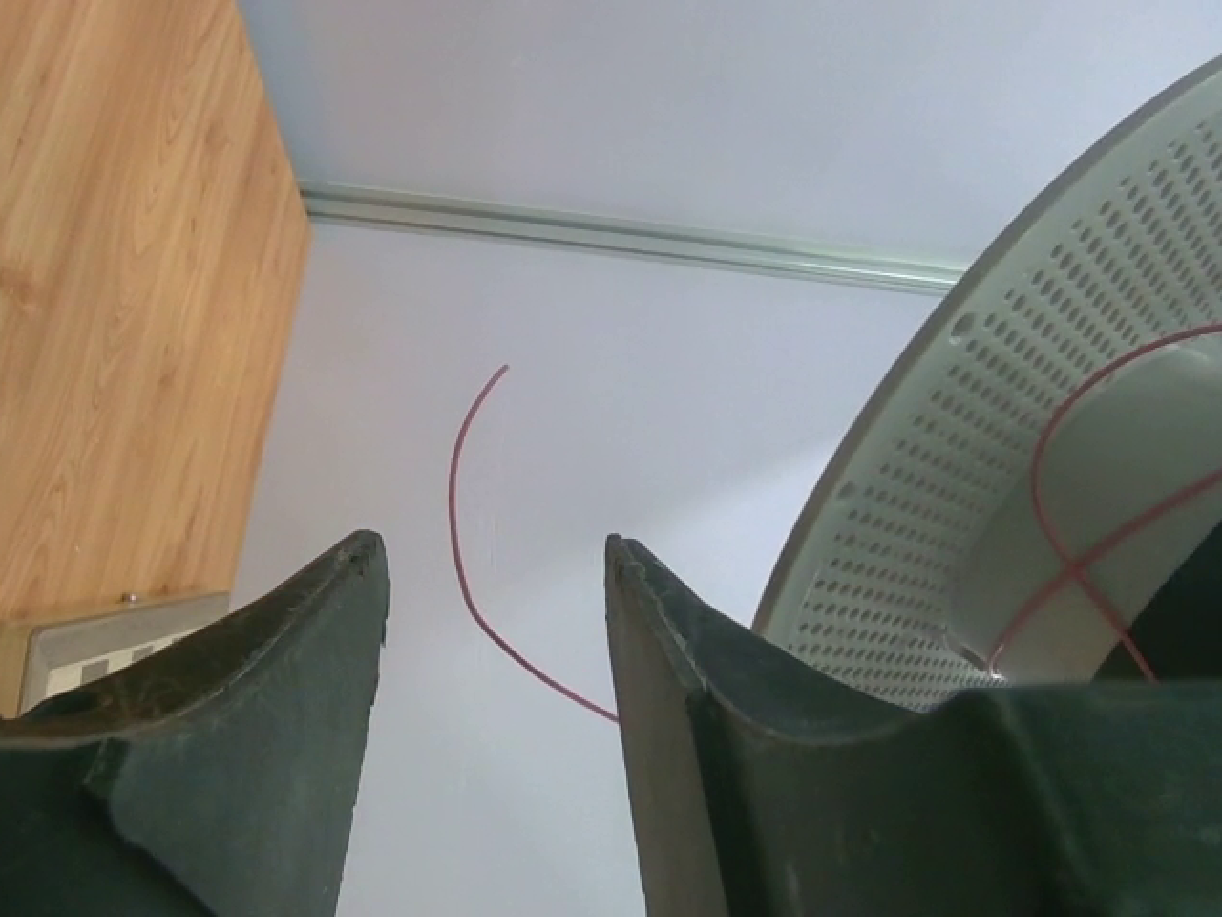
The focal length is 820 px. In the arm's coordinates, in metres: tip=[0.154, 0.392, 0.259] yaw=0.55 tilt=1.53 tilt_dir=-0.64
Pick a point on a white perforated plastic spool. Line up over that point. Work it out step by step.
White perforated plastic spool: at (1207, 182)
Spot straight below the gripper: (495, 553)
Error right in the image ≈ 0.073 m
Error up in the image ≈ -0.021 m, ignoring height (the point only appears above the landing spot because of the viewpoint)
Image right, in the arm's axes = (cos(yaw), sin(yaw)) = (cos(0.55), sin(0.55)) = (0.853, 0.523)
Image up, in the arm's axes = (-sin(yaw), cos(yaw)) = (-0.523, 0.853)
Move = error right × image right + error up × image up = 0.073 × (0.853, 0.523) + (-0.021) × (-0.523, 0.853) = (0.073, 0.020) m
New position = tip + move = (0.154, 0.392) + (0.073, 0.020) = (0.227, 0.412) m
Length of the move = √(0.073² + 0.020²) = 0.076 m
Lined up before moving (within 0.02 m)? 0.076 ≥ 0.02, so no
